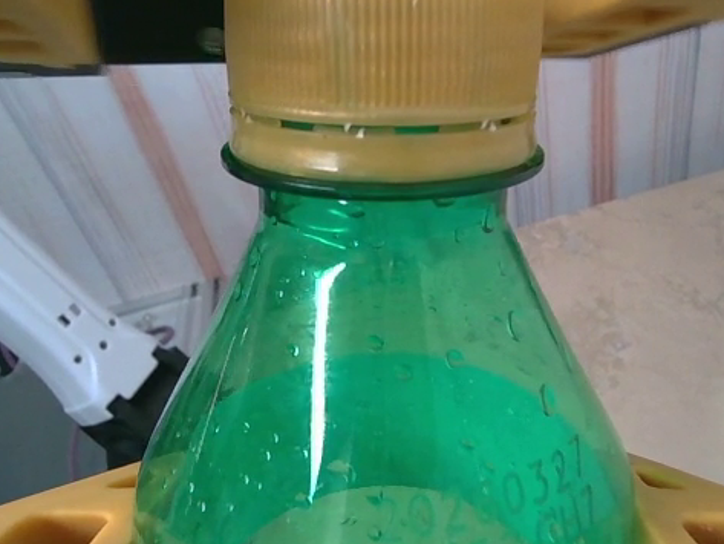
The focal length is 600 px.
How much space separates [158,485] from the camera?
6.4 cm

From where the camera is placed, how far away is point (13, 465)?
0.613 m

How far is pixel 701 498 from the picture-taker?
0.074 meters

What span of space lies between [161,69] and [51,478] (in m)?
0.415

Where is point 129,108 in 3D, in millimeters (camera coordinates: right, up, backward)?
(-245, 173, -643)

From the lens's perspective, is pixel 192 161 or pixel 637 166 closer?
pixel 192 161

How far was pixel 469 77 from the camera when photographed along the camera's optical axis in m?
0.053

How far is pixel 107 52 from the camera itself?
0.106 meters

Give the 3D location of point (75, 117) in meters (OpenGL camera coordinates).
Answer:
(-0.299, 0.162, -0.641)

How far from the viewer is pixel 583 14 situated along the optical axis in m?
0.067

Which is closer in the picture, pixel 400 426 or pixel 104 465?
pixel 400 426

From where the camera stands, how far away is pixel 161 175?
2.275 feet

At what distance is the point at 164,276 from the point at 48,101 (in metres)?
0.243

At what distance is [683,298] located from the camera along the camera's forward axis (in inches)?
22.60

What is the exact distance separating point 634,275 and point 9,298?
55.4 centimetres

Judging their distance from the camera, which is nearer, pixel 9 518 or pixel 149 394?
pixel 9 518

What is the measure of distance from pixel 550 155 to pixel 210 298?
1.512ft
